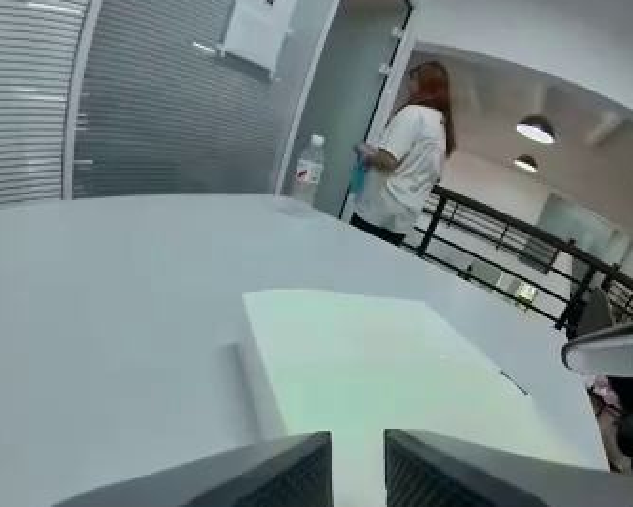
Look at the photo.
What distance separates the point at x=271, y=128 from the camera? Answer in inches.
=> Approx. 61.0 in
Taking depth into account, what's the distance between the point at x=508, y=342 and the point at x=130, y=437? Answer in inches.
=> Approx. 22.2 in
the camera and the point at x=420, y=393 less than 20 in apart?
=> Yep
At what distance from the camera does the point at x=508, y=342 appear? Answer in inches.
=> Approx. 17.4 in
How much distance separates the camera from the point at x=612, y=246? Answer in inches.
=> Approx. 162.2 in
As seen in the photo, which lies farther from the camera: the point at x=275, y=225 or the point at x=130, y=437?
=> The point at x=275, y=225
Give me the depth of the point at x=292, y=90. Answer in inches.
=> Approx. 60.2 in
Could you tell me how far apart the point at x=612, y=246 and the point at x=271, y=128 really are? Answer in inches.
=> Approx. 267.3 in
